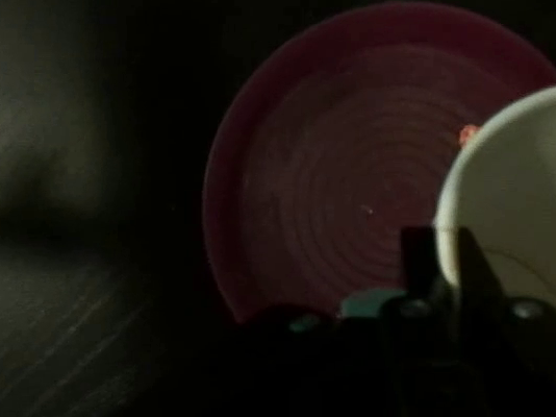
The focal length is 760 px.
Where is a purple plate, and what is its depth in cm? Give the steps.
Position in the image: (351, 112)
Edges: (227, 303), (462, 9)
Apparent size = √((462 − 227)² + (303 − 9)²) = 376 px
Real size ≈ 17.3 cm
Depth = focal length × real size ÷ apparent size = 760 × 17.3 ÷ 376 = 35.0 cm
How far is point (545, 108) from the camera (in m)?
0.17
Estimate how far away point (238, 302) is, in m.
0.35
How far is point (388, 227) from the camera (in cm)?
36.7
